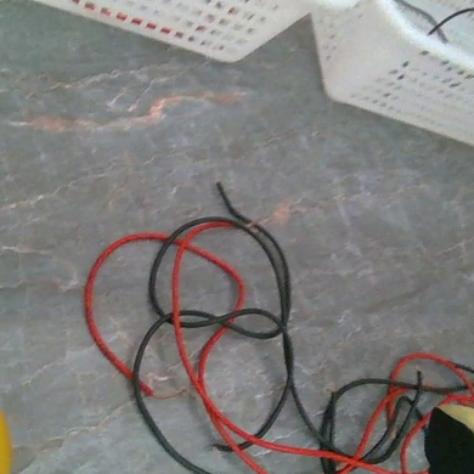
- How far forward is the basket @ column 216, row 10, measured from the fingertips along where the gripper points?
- Looks like 26.9 cm.
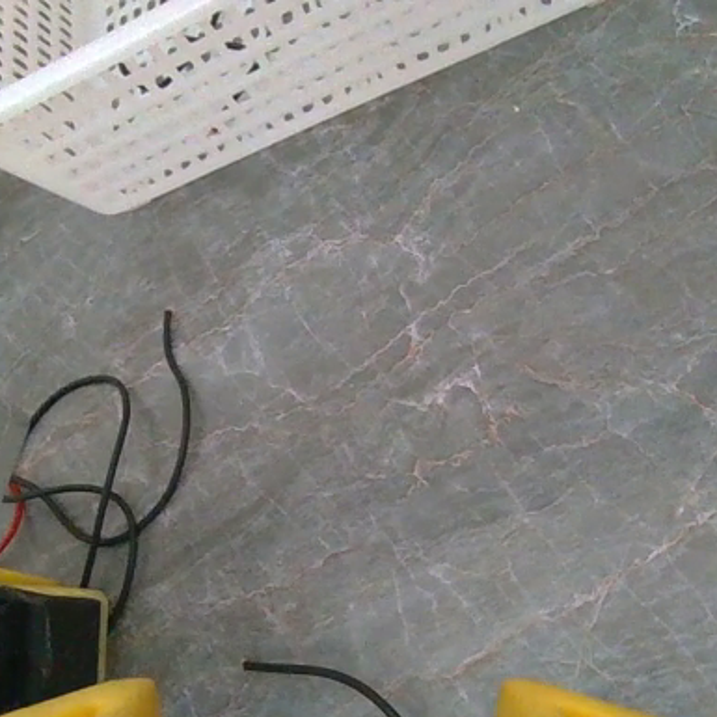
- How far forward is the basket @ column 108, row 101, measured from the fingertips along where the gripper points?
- Looks like 23.7 cm.
